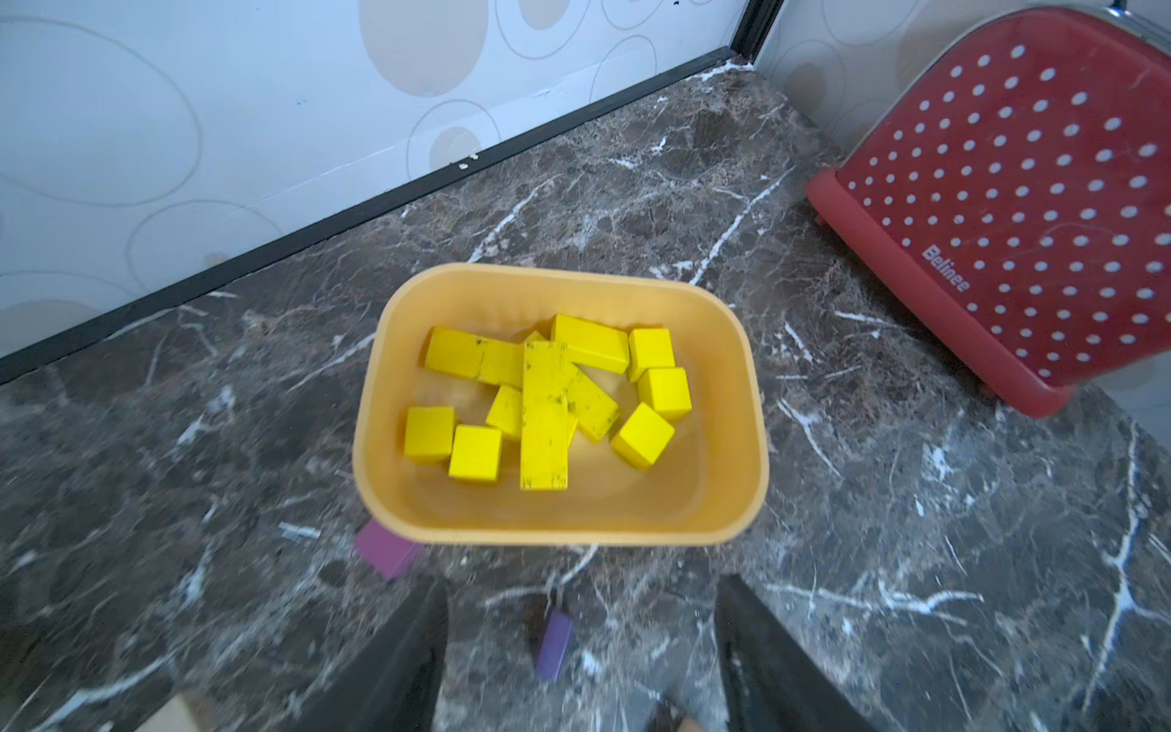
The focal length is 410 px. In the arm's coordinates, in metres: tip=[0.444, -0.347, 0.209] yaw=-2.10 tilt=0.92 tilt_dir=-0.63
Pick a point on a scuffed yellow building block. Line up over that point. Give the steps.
Scuffed yellow building block: pixel (644, 435)
Where the gripper would land: (541, 579)
Offset right in the picture ~ 0.066 m
Offset up in the picture ~ 0.084 m
Picture right, in the arm's axes = (cos(yaw), sin(yaw)) = (cos(-2.10), sin(-2.10)) = (-0.505, -0.863)
Picture up, in the arm's axes = (-sin(yaw), cos(yaw)) = (0.863, -0.505)
Move = offset right * picture right + offset up * picture up = 0.066 * (-0.505, -0.863) + 0.084 * (0.863, -0.505) = (0.039, -0.099) m
Goal = tip + move = (0.444, -0.347) + (0.039, -0.099) = (0.483, -0.446) m
Distance to move = sqrt(0.039**2 + (-0.099)**2) = 0.106 m
Lined up before moving (within 0.02 m)? 0.106 >= 0.02, so no
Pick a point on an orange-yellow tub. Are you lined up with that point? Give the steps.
Orange-yellow tub: pixel (693, 501)
Where the gripper would land: (541, 579)
Offset right in the picture ~ 0.108 m
Offset up in the picture ~ 0.048 m
Picture right, in the arm's axes = (cos(yaw), sin(yaw)) = (cos(-2.10), sin(-2.10)) = (-0.505, -0.863)
Picture up, in the arm's axes = (-sin(yaw), cos(yaw)) = (0.863, -0.505)
Move = offset right * picture right + offset up * picture up = 0.108 * (-0.505, -0.863) + 0.048 * (0.863, -0.505) = (-0.013, -0.117) m
Goal = tip + move = (0.444, -0.347) + (-0.013, -0.117) = (0.431, -0.464) m
Distance to move = sqrt((-0.013)**2 + (-0.117)**2) = 0.118 m
Lined up (within 0.02 m)? 0.118 >= 0.02, so no
